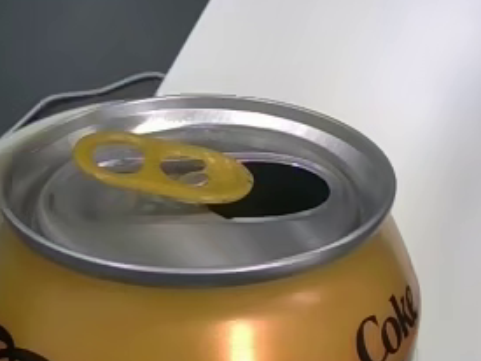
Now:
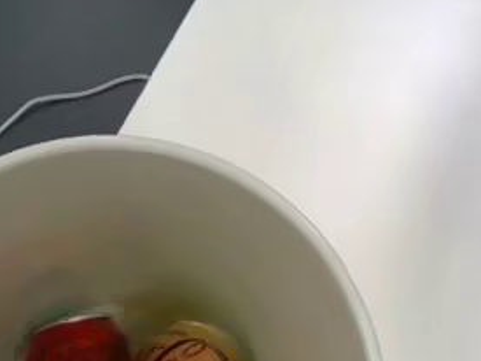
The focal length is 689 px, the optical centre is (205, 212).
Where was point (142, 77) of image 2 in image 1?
[157, 75]
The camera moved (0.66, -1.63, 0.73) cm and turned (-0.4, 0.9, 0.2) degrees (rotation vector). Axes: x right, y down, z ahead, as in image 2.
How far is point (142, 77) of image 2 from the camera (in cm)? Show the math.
In image 1: (157, 75)
Lens distortion: small
Corrected for the turn = (157, 75) rotated by (0.4, -0.9, -0.2) degrees = (146, 70)
Disparity in y = 70 - 77 = -7 px, too small to triangulate
Estimated depth: about 142.2 cm
